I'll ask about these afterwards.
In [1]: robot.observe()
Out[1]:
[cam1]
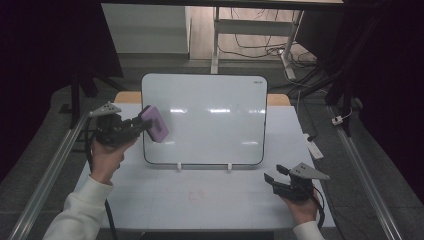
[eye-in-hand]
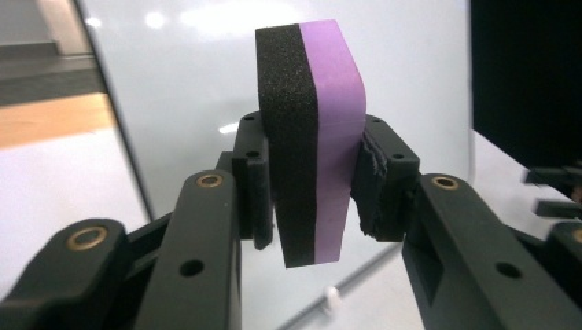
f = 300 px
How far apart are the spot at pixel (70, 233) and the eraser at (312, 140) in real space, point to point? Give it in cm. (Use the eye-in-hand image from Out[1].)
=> roughly 6.7 cm
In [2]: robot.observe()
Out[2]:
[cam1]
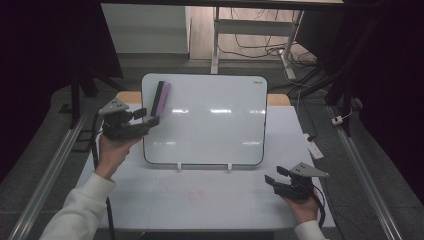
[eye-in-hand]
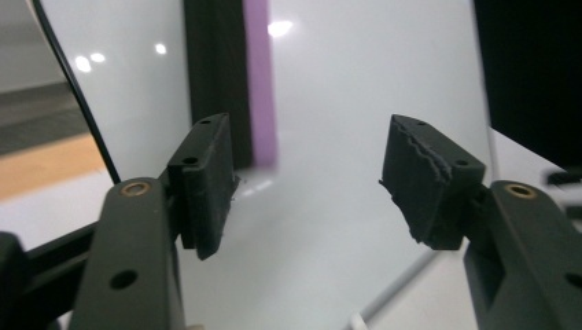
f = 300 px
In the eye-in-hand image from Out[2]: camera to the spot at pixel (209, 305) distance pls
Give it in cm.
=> 17.6 cm from the camera.
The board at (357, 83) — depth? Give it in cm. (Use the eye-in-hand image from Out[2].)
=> 23.6 cm, roughly.
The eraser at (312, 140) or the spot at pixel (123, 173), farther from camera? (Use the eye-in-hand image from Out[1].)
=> the spot at pixel (123, 173)
